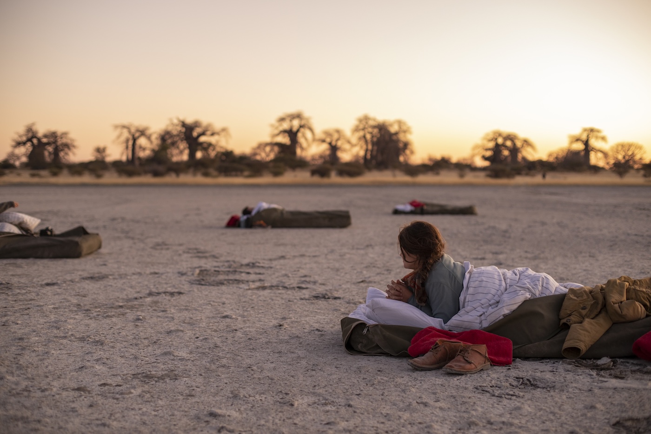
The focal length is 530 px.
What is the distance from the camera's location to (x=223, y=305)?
16.1ft

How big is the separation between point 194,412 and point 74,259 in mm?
5351

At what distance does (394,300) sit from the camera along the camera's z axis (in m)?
3.60

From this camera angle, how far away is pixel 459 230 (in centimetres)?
1085

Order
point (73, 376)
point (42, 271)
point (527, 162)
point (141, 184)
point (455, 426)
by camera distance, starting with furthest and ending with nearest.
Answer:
point (527, 162)
point (141, 184)
point (42, 271)
point (73, 376)
point (455, 426)

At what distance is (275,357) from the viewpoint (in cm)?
348

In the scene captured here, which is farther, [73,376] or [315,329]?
[315,329]

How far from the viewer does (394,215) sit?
14.2 metres

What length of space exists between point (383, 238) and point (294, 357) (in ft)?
21.2

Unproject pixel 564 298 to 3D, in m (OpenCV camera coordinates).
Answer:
(1.51, 0.52, 3.36)

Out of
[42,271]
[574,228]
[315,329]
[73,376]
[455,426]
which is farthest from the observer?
[574,228]

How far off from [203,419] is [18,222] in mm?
6678

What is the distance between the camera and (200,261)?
23.9 feet

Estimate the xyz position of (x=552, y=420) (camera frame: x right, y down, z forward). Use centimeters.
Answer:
(105, 94, 247)

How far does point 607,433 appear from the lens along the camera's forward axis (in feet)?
7.62

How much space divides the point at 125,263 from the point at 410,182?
31941mm

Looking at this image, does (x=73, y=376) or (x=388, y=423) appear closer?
(x=388, y=423)

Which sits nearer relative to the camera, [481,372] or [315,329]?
[481,372]

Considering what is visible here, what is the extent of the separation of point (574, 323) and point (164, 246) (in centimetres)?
681

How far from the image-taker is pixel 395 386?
2914 millimetres

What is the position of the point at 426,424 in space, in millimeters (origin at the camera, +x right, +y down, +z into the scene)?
(465, 954, 2453)

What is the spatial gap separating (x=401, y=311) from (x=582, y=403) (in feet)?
3.97

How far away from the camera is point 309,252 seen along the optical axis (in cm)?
804
